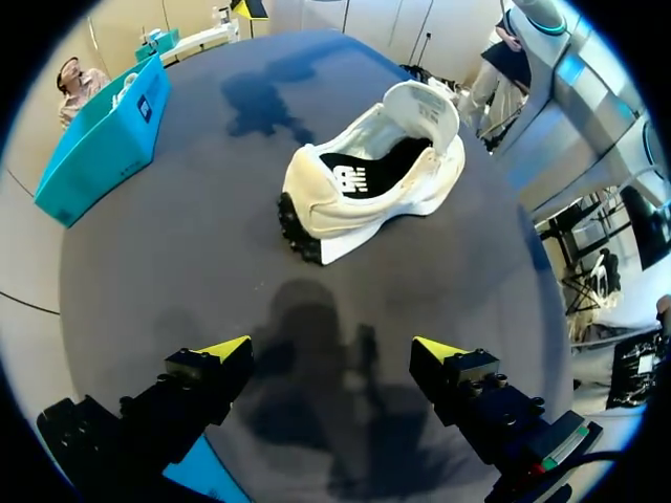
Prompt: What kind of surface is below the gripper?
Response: A dark grey tabletop

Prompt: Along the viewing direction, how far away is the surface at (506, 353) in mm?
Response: About 226 mm.

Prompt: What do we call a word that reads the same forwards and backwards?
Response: It is called a palindrome.

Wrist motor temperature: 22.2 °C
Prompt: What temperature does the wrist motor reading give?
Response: 22.2 °C

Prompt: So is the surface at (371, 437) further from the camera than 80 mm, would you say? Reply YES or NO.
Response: YES.

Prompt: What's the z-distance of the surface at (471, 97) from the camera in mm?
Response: About 1359 mm.

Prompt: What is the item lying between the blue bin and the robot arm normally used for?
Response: It is worn on the foot to protect it and make walking comfortable.

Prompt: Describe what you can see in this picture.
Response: A robot's gripper with yellow-tipped fingers is above a dark grey table holding a white shoe, with a blue bin, people and robot equipment around it.

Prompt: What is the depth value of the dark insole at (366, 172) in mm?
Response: About 227 mm.

